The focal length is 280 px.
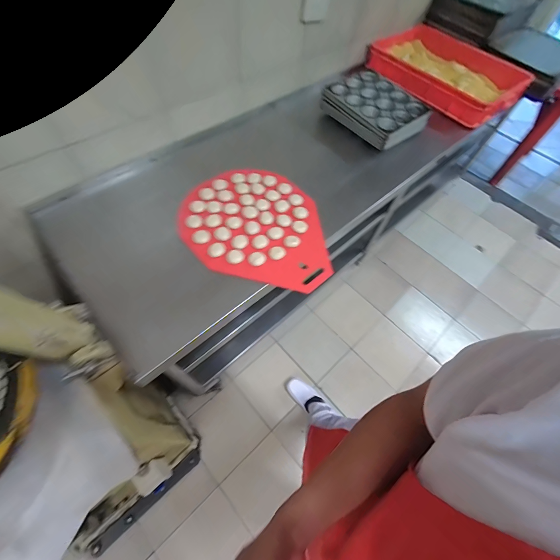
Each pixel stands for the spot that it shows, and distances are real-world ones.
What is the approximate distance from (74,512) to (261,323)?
33.39 inches

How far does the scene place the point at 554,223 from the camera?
203.6 centimetres

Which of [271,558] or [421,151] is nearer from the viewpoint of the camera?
[271,558]

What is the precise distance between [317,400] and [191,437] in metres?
0.578

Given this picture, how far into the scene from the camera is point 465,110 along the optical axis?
1.096 metres

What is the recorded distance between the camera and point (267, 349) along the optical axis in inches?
56.86

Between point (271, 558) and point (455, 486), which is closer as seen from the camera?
point (455, 486)

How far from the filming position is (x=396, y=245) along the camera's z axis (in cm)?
178.9

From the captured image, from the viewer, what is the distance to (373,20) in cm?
121.3

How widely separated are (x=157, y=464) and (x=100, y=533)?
1.445 feet

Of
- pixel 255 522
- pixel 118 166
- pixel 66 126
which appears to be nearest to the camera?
pixel 66 126

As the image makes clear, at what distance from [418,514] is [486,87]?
1.710 m

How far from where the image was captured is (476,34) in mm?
1293

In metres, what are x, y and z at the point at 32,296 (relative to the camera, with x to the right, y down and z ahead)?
(-0.750, 0.051, 0.849)

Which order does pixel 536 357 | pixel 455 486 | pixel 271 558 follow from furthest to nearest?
pixel 271 558 → pixel 455 486 → pixel 536 357

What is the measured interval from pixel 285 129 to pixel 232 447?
1.404 m

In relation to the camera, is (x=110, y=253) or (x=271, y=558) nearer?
(x=271, y=558)

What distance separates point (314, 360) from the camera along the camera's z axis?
145.0 centimetres

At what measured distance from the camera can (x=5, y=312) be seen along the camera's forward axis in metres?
0.439

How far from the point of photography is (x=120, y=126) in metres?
0.854

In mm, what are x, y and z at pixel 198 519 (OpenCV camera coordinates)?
(-324, 959, 1120)

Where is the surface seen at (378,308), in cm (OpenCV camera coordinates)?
(59.8, 17.3, 170.5)

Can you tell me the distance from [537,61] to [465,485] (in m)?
1.911
